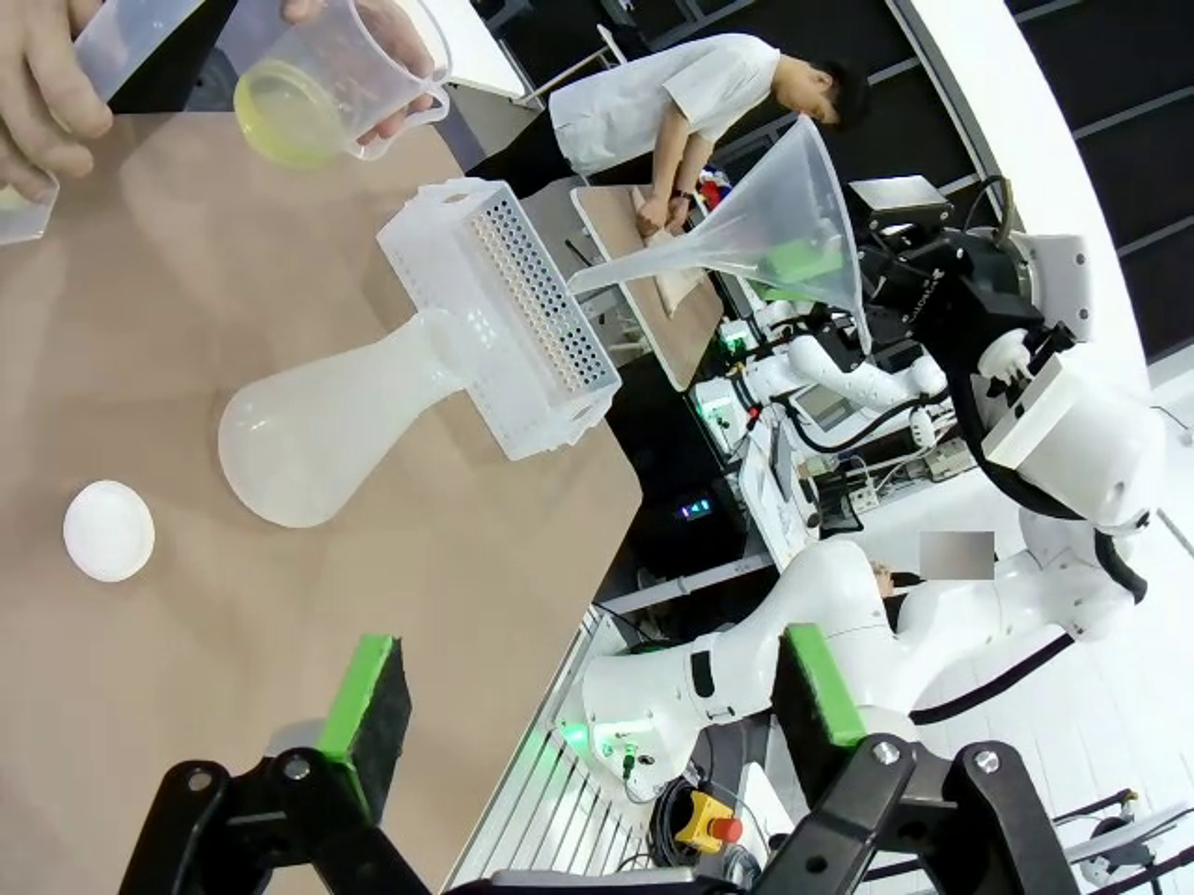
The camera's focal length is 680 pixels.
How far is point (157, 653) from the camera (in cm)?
29.7
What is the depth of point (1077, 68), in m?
2.891
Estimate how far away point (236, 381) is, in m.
0.416
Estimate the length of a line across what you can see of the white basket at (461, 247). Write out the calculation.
Physical size ≈ 29.1 cm
Edge pixels: (427, 187), (577, 438)
Size in pixels = √((577 - 427)² + (438 - 187)²) = 292 px
